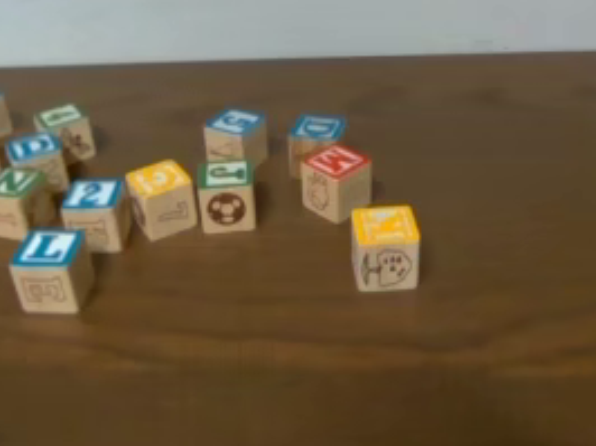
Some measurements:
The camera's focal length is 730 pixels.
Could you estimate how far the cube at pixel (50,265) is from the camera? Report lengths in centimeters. 34.7
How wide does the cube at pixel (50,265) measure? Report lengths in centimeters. 3.9
